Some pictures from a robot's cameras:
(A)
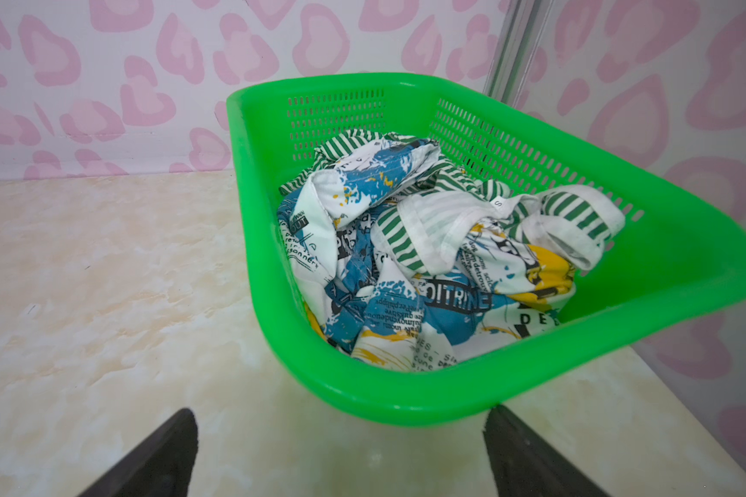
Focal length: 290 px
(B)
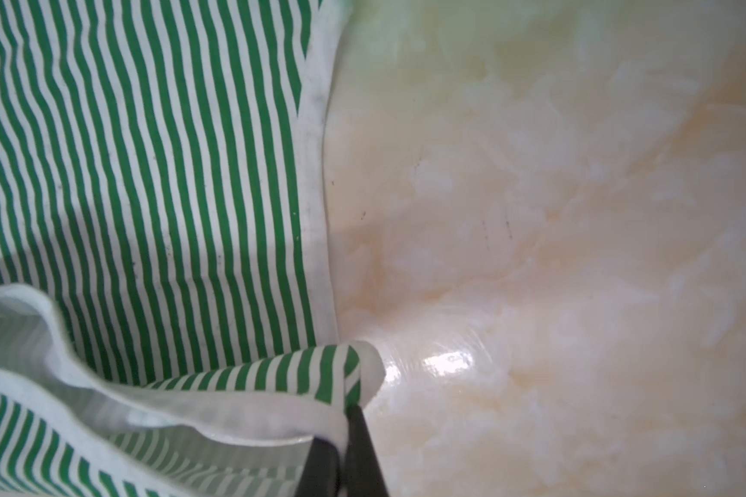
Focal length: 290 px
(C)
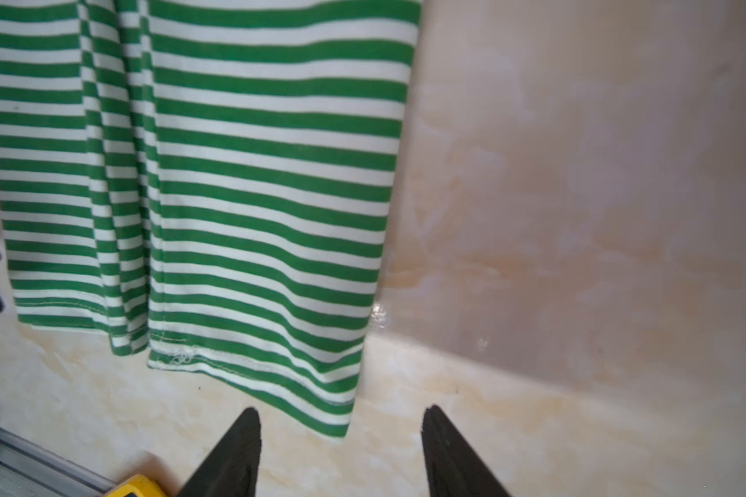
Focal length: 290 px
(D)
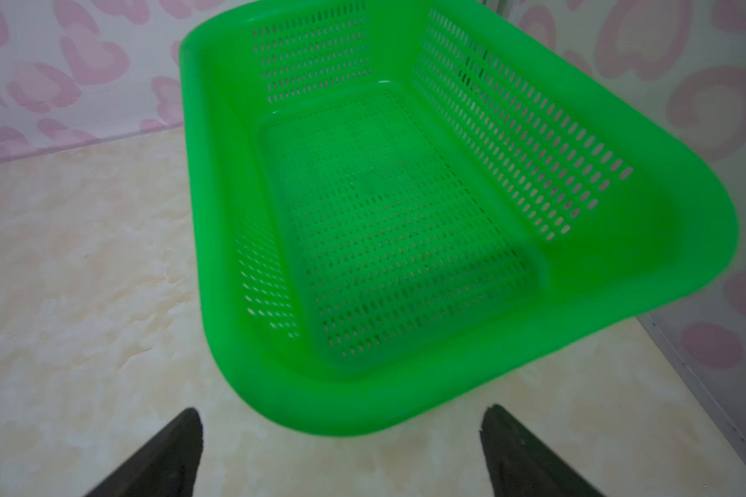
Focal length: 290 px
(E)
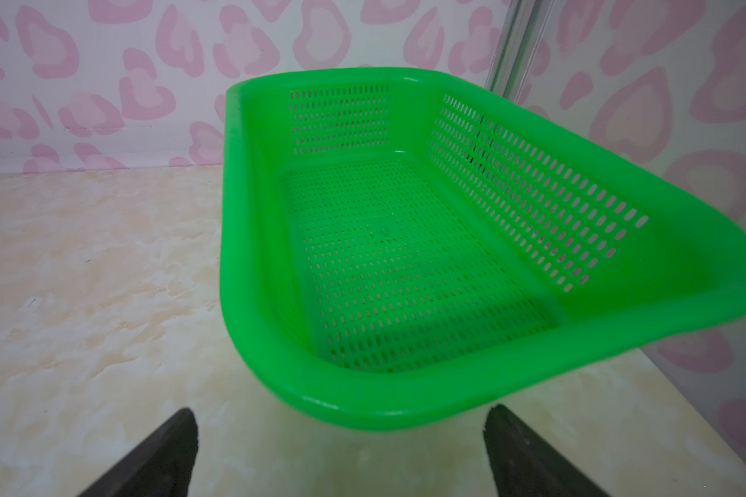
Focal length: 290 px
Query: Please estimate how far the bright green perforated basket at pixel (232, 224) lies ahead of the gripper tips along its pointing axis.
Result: 0.077 metres
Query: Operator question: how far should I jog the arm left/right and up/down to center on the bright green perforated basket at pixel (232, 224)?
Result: left 0.052 metres, then up 0.035 metres
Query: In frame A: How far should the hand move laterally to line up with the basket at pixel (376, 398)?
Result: right 0.012 metres
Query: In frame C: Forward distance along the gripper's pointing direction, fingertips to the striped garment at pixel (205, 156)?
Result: 0.054 metres
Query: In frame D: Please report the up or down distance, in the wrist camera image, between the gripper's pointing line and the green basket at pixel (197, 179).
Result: up 0.048 metres
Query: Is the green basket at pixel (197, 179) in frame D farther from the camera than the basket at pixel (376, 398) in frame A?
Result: yep
